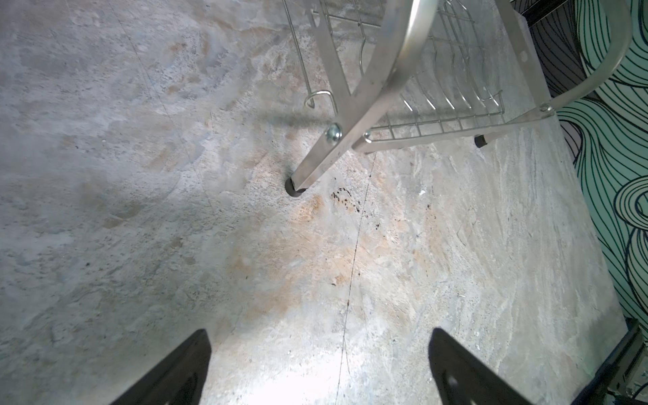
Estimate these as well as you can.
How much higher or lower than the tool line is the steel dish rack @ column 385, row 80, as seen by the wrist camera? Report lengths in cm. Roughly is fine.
9 centimetres up.
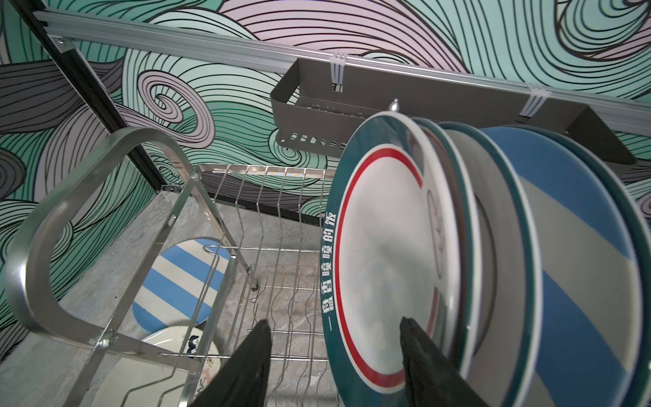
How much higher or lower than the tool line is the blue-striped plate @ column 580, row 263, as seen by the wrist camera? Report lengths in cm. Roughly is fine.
2 centimetres up.
